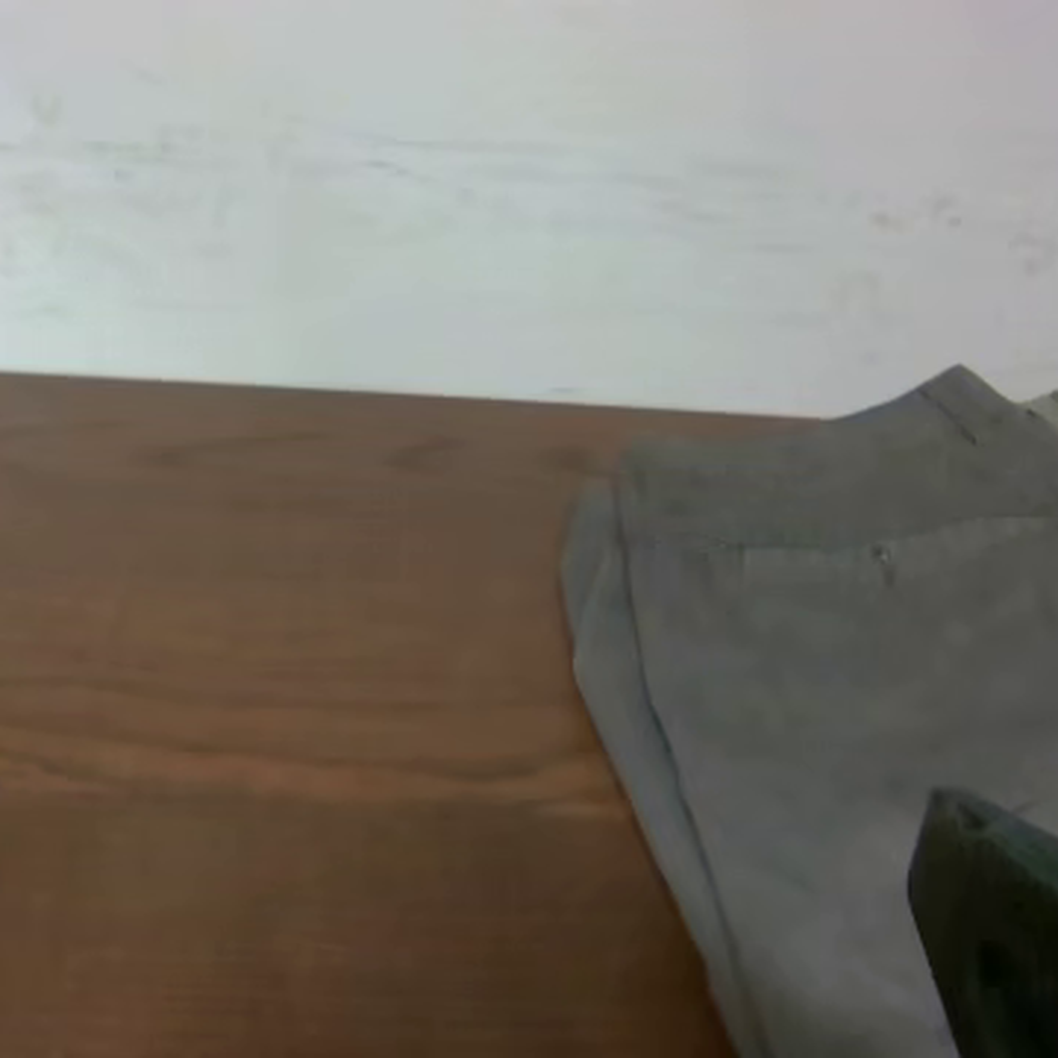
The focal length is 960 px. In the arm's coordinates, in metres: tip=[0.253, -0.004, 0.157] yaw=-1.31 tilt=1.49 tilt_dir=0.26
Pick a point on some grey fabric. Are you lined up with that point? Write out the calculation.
Grey fabric: pixel (903, 603)
Spot straight below the gripper: below the image
Error right in the image ≈ 0.205 m
Error up in the image ≈ 0.275 m
Image right, in the arm's axes = (cos(yaw), sin(yaw)) = (cos(-1.31), sin(-1.31)) = (0.258, -0.966)
Image up, in the arm's axes = (-sin(yaw), cos(yaw)) = (0.966, 0.258)
Move = error right × image right + error up × image up = 0.205 × (0.258, -0.966) + 0.275 × (0.966, 0.258) = (0.319, -0.127) m
Target = tip + move = (0.253, -0.004) + (0.319, -0.127) = (0.572, -0.131) m
Distance to move = √(0.319² + (-0.127)²) = 0.343 m
Lined up (within 0.02 m)? 0.343 ≥ 0.02, so no
